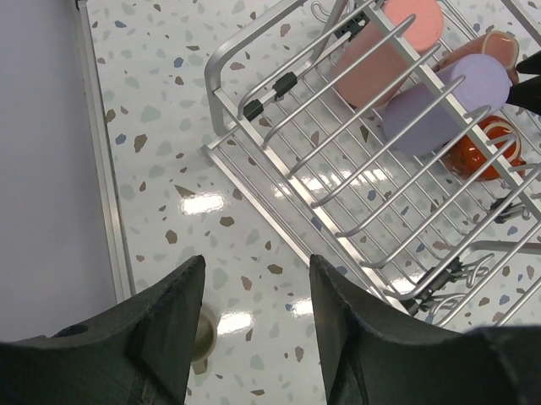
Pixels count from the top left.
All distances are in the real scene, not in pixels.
Query: Distance of the spot at <185, 65> relative to the spot at <57, 221>?
Result: 26.0 centimeters.
Query: distance the spot at <162, 339> and the spot at <423, 218>
Result: 45.6 centimeters.
Query: From this vantage point, how far off is the spot at <162, 339>?
Result: 8.8 centimeters.
Query: How much distance separates the camera from the spot at <116, 273>?
Result: 44.1 centimeters.
Query: Identify whichever of the spot at <185, 65> and the spot at <57, 221> lies farther from the camera.
Result: The spot at <185, 65>.
Query: Depth check: which is nearer the camera, the spot at <422, 369> or the spot at <423, 218>?
Result: The spot at <422, 369>.
Query: How far is the spot at <35, 48> away from the spot at <116, 273>?
Result: 28.4 centimeters.
Query: Tell me the distance from the viewpoint to the spot at <35, 48>.
Result: 36.6 centimeters.
